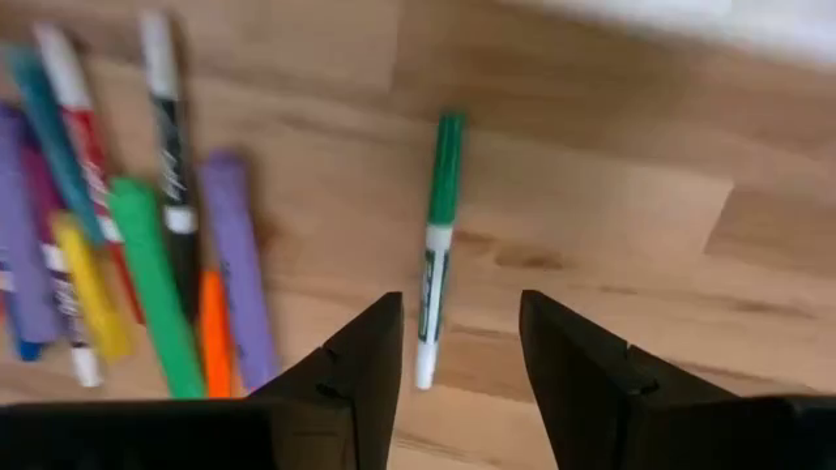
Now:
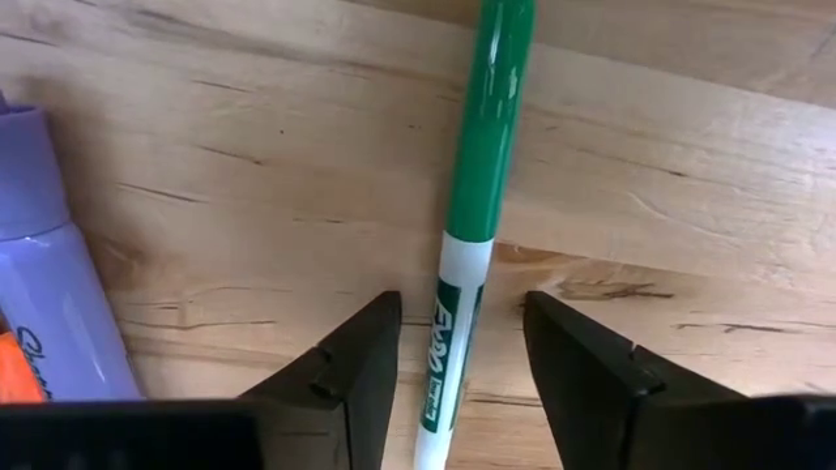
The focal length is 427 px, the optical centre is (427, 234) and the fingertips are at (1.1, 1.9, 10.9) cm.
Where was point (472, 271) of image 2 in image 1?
[441, 242]
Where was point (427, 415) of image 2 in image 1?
[421, 332]
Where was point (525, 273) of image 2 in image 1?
[473, 248]
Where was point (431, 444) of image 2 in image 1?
[424, 350]
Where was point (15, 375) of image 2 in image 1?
[212, 295]
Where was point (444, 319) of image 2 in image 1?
[429, 270]
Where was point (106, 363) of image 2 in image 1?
[256, 290]
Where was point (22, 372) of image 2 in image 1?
[217, 291]
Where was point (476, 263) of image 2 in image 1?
[443, 238]
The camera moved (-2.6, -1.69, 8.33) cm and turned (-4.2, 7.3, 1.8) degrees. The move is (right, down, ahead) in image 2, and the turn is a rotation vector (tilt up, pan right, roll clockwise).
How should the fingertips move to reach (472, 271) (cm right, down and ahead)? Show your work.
Same point in image 1: (441, 242)
Lens distortion: small
With the camera's turn undone = (441, 242) rotated by (4.2, -7.3, -1.8) degrees = (386, 211)
Disparity in x = 386 - 472 = -86 px
Pixels from centre = 386 - 427 = -41 px
Depth = (focal length * move right - pixels from centre * move ahead) / disparity = (427 * (-2.6) - (-41) * 8.33) / (-86) = (-1110.2 - (-341.53)) / (-86) = -768.67 / (-86) = 8.9 cm
Right of the camera = (x - centre x) * depth / focal length = (472 - 427) * 8.9 / 427 = 0.9 cm
Down from the camera = (y - centre y) * depth / focal length = (271 - 234) * 8.9 / 427 = 0.8 cm
Offset = (right, down, depth) - fingertips = (0.9, 0.8, 8.9) - (1.1, 1.9, 10.9) = (-0.2, -1.1, -2.0) cm
Would closing now pinch that exact spot? maybe
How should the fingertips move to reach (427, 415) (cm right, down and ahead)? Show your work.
Same point in image 1: (421, 332)
Lens distortion: small
With the camera's turn undone = (421, 332) rotated by (4.2, -7.3, -1.8) degrees = (369, 301)
Disparity in y = 301 - 415 = -114 px
Pixels from centre = 301 - 234 = 67 px
Depth = (focal length * move down - pixels from centre * move ahead) / disparity = (427 * (-1.69) - 67 * 8.33) / (-114) = (-721.63 - 558.11) / (-114) = -1279.74 / (-114) = 11.2 cm
Right of the camera = (x - centre x) * depth / focal length = (427 - 427) * 11.2 / 427 = 0.0 cm
Down from the camera = (y - centre y) * depth / focal length = (415 - 234) * 11.2 / 427 = 4.7 cm
Offset = (right, down, depth) - fingertips = (0.0, 4.7, 11.2) - (1.1, 1.9, 10.9) = (-1.1, 2.8, 0.3) cm
Would closing now pinch that exact spot? no
